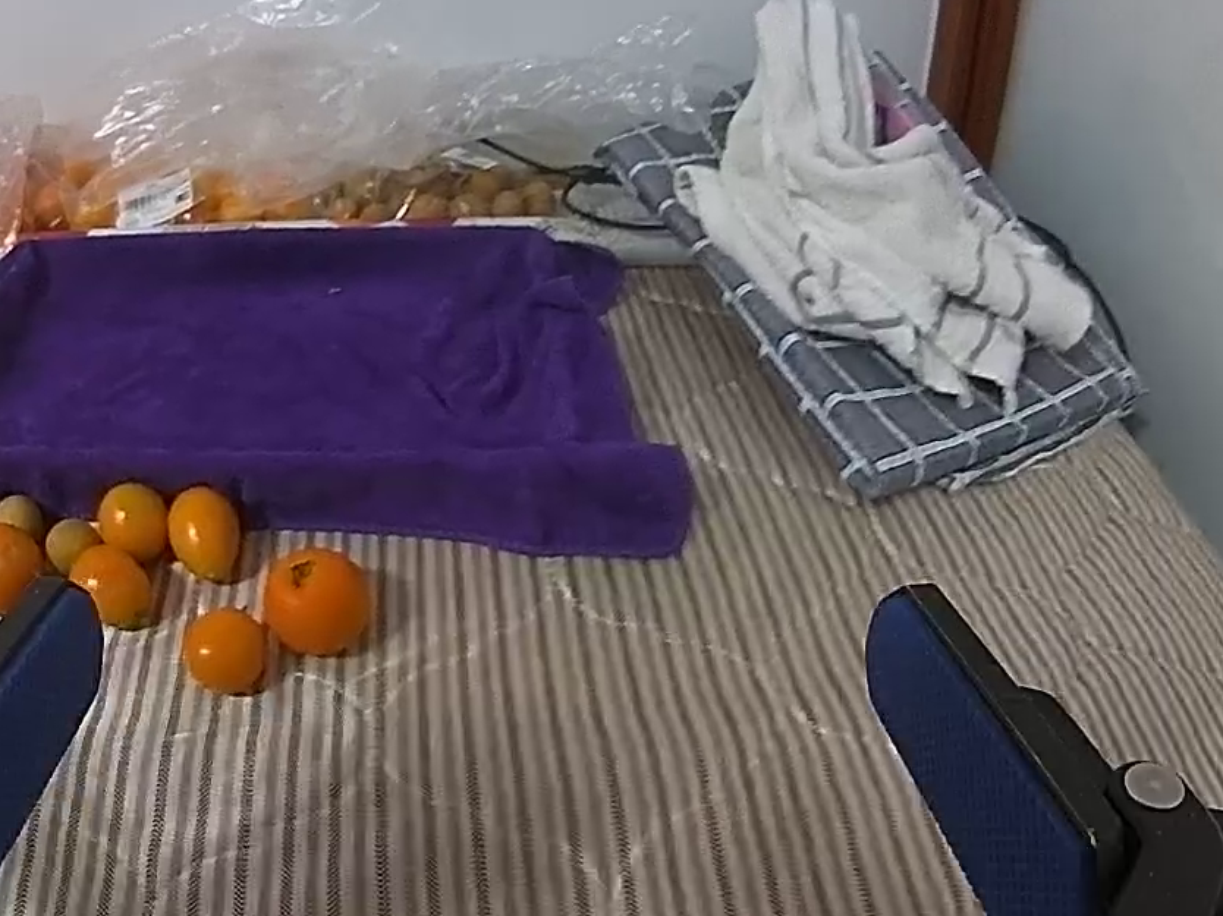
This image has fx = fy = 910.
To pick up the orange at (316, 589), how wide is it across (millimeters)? 40 mm.
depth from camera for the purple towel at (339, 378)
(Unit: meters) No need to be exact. 0.47 m.
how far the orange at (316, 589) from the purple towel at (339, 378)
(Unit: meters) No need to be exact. 0.16 m.
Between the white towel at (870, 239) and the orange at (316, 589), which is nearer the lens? The orange.
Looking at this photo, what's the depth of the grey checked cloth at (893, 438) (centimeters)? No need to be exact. 39 cm.
